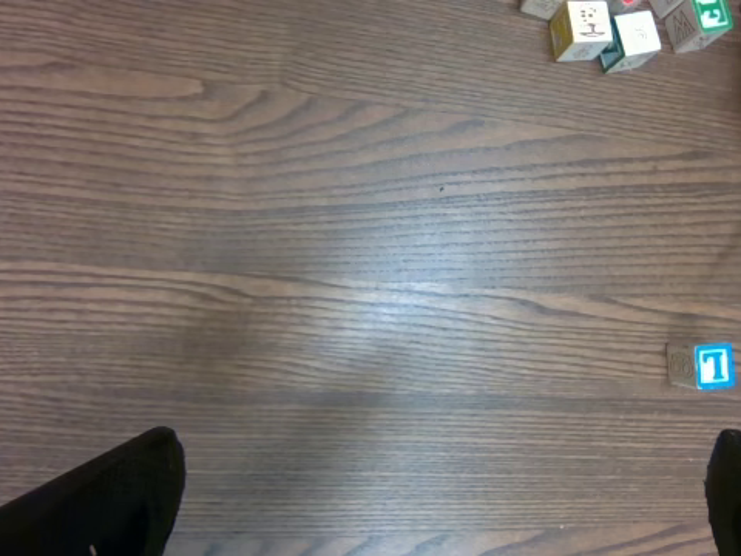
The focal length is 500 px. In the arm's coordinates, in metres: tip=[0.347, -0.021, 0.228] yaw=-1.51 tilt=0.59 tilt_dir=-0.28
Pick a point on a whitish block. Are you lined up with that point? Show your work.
Whitish block: at (581, 23)
Spot straight below the gripper: (355, 363)
Offset right in the image ~ 0.145 m
Offset up in the image ~ 0.232 m
Image right, in the arm's axes = (cos(yaw), sin(yaw)) = (cos(-1.51), sin(-1.51)) = (0.061, -0.998)
Image up, in the arm's axes = (-sin(yaw), cos(yaw)) = (0.998, 0.061)
Move = offset right * image right + offset up * image up = 0.145 * (0.061, -0.998) + 0.232 * (0.998, 0.061) = (0.240, -0.131) m
New position = tip + move = (0.347, -0.021) + (0.240, -0.131) = (0.587, -0.152) m
Distance to move = sqrt(0.240**2 + (-0.131)**2) = 0.273 m
Lined up (within 0.02 m)? 0.273 >= 0.02, so no
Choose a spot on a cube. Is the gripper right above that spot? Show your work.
Cube: at (636, 45)
Spot straight below the gripper: (355, 363)
Offset right in the image ~ 0.188 m
Offset up in the image ~ 0.222 m
Image right, in the arm's axes = (cos(yaw), sin(yaw)) = (cos(-1.51), sin(-1.51)) = (0.061, -0.998)
Image up, in the arm's axes = (-sin(yaw), cos(yaw)) = (0.998, 0.061)
Move = offset right * image right + offset up * image up = 0.188 * (0.061, -0.998) + 0.222 * (0.998, 0.061) = (0.233, -0.174) m
New position = tip + move = (0.347, -0.021) + (0.233, -0.174) = (0.580, -0.195) m
Distance to move = sqrt(0.233**2 + (-0.174)**2) = 0.291 m
Lined up (within 0.02 m)? 0.291 >= 0.02, so no
